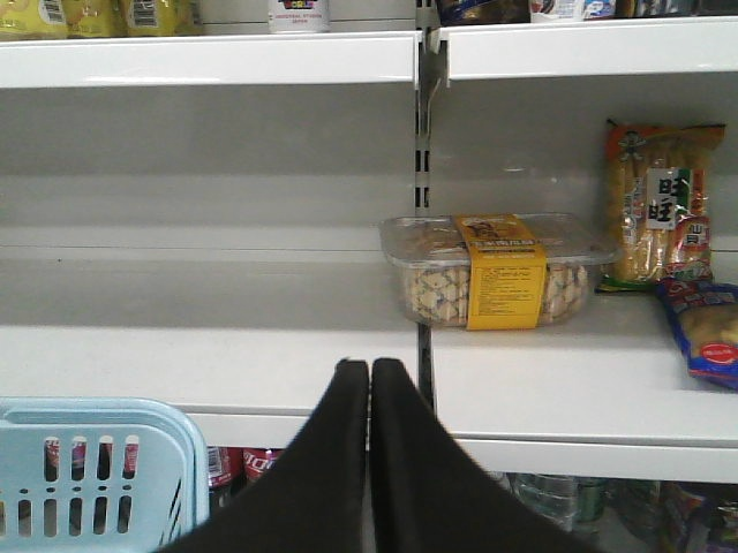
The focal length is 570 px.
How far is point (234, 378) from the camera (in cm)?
53.5
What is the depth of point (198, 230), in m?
0.81
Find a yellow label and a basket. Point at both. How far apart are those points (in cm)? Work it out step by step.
Yellow label: pixel (505, 254), depth ~ 55.8 cm
Basket: pixel (106, 472), depth ~ 39.1 cm
Gap in the image plane ~ 34.8 cm
Depth gap = 55.8 - 39.1 = 16.7 cm
Straight-line distance = sqrt(gap in the image plane**2 + depth gap**2) = sqrt(34.8**2 + 16.7**2) = 38.6 cm
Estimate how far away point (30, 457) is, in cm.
38.5
